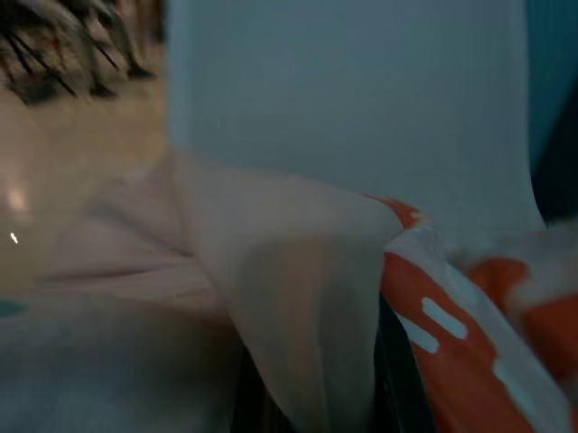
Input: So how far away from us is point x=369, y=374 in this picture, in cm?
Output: 6.6 cm from the camera.
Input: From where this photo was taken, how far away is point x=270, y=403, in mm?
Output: About 60 mm from the camera.
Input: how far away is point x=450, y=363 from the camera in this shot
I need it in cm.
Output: Looks like 8.6 cm.
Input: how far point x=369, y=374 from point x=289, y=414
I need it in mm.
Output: Around 16 mm, point to point.
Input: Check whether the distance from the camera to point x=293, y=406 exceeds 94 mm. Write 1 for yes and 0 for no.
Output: 0
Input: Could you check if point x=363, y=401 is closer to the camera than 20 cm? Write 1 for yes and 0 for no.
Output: 1
